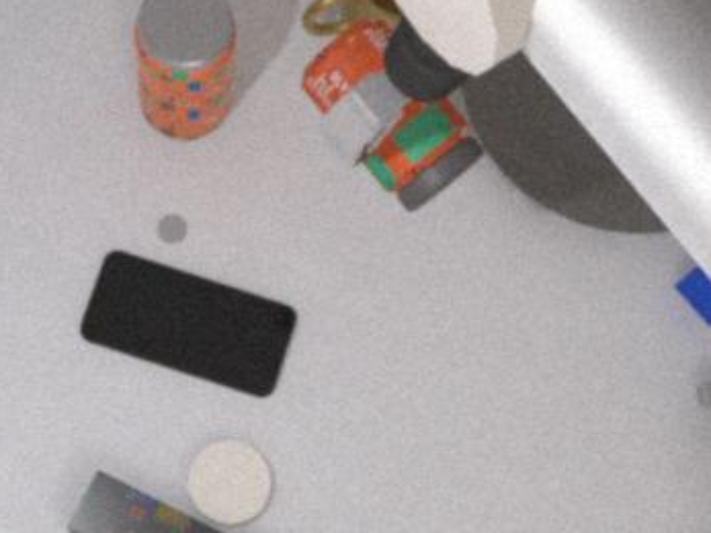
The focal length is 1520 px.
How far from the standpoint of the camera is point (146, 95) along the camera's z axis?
108.3 cm

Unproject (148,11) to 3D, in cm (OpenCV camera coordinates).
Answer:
(-13.8, -17.0, 101.0)

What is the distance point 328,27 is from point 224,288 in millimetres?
213

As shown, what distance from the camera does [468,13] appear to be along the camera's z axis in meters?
0.619

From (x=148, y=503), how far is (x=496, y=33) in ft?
1.756

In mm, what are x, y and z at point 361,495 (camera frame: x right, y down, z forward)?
(4, 164, 1091)

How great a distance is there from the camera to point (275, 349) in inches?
43.40

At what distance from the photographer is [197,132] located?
112.5cm

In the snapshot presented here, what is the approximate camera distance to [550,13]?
0.607 m

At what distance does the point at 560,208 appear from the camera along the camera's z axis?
114.1 centimetres

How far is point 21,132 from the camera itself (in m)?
1.131

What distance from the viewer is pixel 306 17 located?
1112 mm

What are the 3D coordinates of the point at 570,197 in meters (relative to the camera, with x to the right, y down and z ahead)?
(0.160, -0.051, 1.149)

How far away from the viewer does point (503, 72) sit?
1.175m
